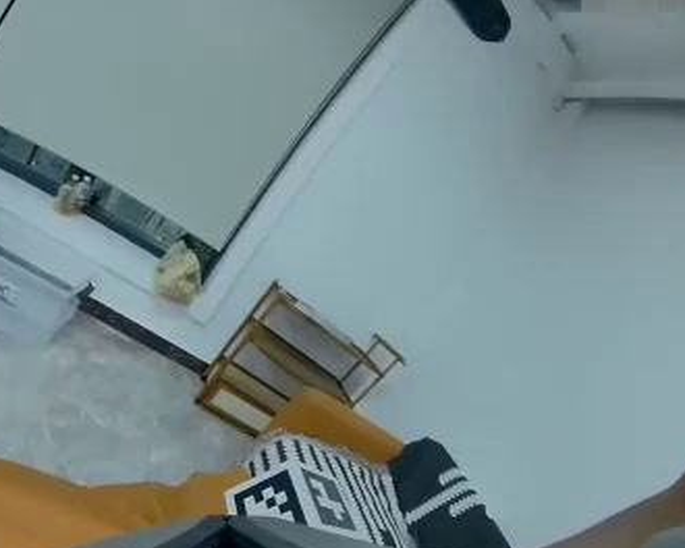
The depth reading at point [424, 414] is 1.437 metres.
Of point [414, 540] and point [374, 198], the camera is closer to point [414, 540].
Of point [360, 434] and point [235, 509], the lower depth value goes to point [235, 509].
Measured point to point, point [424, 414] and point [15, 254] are 2.150 metres apart.
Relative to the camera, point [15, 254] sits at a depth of 0.997 metres.
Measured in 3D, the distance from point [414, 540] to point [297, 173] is 1.588 metres.
